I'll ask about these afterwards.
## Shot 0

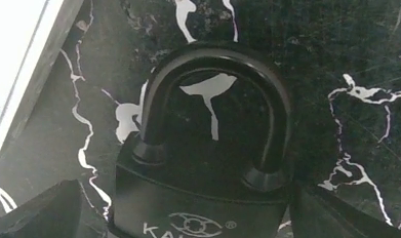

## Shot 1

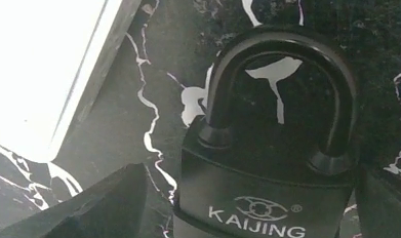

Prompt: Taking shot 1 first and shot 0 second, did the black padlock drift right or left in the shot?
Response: left

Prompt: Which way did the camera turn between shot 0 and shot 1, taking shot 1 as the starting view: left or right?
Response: right

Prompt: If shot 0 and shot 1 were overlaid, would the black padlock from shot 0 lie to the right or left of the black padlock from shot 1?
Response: left

